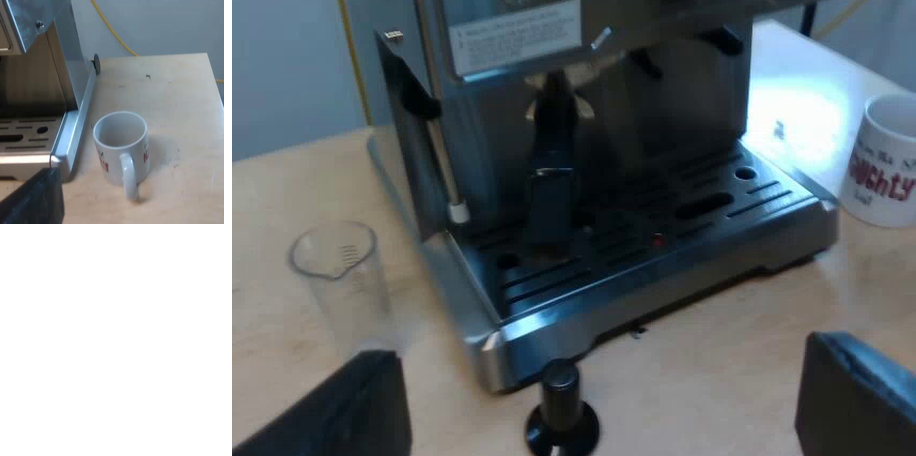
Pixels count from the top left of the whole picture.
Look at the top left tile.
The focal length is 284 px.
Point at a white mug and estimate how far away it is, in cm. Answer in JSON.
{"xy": [122, 151], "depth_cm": 40.1}
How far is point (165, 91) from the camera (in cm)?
65.6
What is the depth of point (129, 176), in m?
0.386
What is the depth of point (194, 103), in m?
0.617
